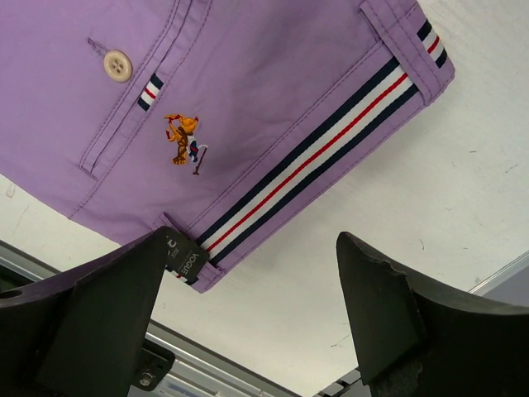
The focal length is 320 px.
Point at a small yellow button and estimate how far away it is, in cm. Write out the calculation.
Position in the image: (118, 66)
Opposite edges: (118, 50), (118, 81)
Apparent span = 81 - 50 = 31 px
Real span ≈ 1.5 cm
Distance from the camera = focal length × real span / apparent span = 320 × 1.5 / 31 = 15.5 cm
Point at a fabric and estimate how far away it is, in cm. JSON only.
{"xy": [250, 102], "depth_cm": 15.3}
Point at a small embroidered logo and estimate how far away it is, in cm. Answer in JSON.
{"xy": [183, 134], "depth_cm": 17.2}
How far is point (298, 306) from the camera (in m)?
0.251
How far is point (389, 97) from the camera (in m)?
0.146
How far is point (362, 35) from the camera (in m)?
0.135
